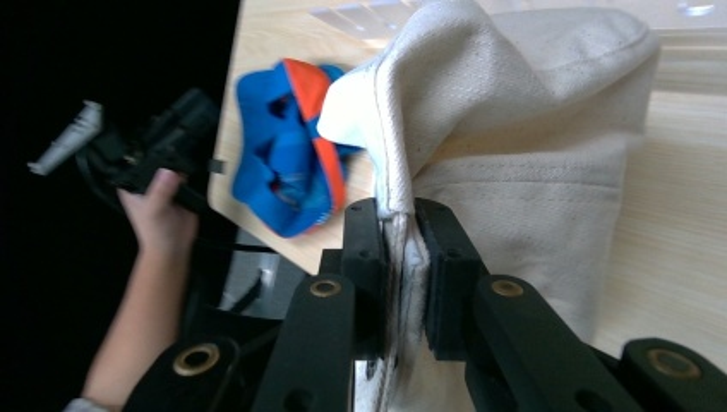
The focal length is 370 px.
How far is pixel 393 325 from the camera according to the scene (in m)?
0.085

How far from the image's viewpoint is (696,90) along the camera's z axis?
0.194 metres

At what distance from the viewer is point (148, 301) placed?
459mm

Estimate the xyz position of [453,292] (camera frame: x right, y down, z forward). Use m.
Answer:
(0.019, 0.018, 0.077)

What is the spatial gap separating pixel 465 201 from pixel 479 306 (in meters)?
0.066

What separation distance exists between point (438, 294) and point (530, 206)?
0.071m

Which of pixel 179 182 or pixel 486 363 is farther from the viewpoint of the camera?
pixel 179 182

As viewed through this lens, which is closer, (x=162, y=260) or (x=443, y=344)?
(x=443, y=344)

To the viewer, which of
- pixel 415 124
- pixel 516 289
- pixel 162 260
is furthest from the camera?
pixel 162 260

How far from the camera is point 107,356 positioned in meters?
0.458

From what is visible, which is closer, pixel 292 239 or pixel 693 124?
pixel 693 124

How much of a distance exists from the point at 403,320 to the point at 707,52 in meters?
0.226

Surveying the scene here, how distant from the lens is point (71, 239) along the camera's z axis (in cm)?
106.1

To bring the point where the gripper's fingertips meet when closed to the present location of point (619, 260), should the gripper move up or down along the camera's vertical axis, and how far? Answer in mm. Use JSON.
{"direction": "down", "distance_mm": 25}

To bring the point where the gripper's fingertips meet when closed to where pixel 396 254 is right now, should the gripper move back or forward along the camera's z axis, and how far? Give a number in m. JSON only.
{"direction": "back", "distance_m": 0.025}

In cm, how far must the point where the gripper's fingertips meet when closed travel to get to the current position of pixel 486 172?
4.2

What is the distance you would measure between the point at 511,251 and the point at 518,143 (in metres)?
0.039

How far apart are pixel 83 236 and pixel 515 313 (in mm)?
1322

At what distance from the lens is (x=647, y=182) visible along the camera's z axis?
0.207 meters

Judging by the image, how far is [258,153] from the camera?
0.449 meters

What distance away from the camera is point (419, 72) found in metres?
0.095

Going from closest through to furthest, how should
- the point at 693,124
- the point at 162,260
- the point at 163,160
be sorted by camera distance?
the point at 693,124 → the point at 163,160 → the point at 162,260

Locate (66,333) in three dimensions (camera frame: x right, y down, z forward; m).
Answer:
(-0.885, 0.382, 1.102)

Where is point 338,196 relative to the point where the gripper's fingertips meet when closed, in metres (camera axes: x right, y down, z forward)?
(-0.032, -0.015, 0.243)

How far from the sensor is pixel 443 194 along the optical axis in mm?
132

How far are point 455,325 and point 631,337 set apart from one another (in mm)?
193

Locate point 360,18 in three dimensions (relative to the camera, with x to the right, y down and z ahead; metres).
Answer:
(-0.002, -0.150, 0.296)
